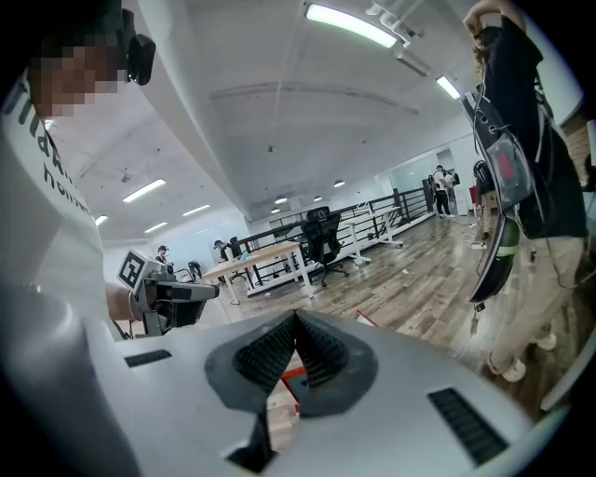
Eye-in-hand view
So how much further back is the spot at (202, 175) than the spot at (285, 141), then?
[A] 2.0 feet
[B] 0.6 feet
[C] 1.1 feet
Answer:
[A]
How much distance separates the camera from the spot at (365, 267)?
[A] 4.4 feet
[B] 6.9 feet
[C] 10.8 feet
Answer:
[B]
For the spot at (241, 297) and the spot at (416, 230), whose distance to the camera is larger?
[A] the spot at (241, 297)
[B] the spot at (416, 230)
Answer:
[B]
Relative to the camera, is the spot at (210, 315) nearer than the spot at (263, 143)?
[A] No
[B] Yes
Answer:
[B]
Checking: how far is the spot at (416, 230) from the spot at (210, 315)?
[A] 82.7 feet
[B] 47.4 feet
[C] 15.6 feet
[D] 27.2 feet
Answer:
[C]
